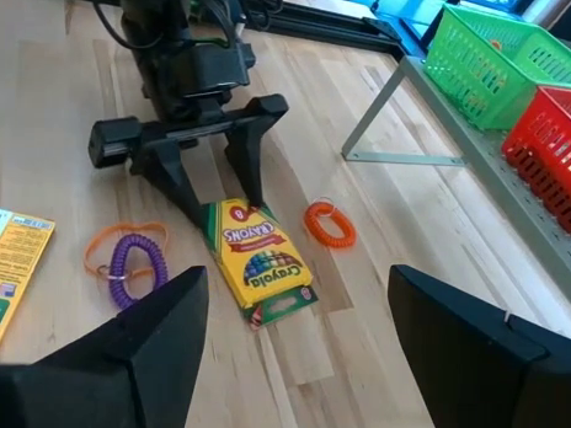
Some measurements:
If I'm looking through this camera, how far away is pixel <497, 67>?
31.4 cm
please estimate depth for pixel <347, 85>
59.6 cm
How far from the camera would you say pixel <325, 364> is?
31.2 cm
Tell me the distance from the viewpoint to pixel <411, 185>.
50.2 cm
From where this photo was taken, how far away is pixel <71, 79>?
39.3 cm
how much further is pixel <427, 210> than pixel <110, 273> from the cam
20.8 cm
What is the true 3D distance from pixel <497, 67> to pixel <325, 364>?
26.9 cm
